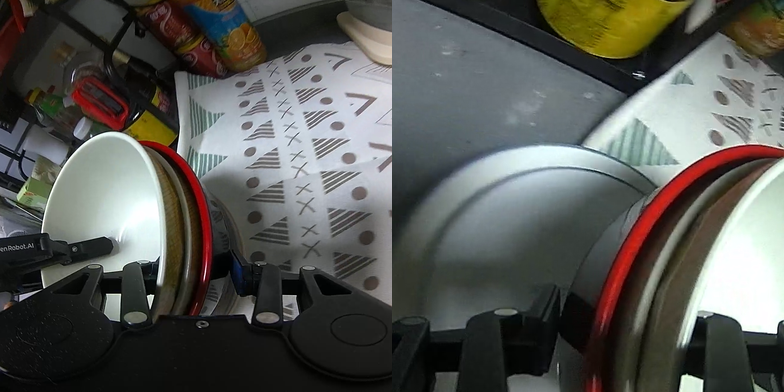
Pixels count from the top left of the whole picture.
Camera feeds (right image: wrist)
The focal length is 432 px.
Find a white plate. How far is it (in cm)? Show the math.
Position in the image: (509, 235)
Edge pixels: (440, 184), (555, 284)
Span in pixels = √((555 − 440)² + (284 − 184)²) = 152 px
True span ≈ 8.8 cm
Distance = focal length × true span / span in pixels = 432 × 8.8 / 152 = 25.0 cm
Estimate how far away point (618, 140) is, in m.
0.320
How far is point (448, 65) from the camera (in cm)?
27.7
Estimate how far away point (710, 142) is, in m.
0.367
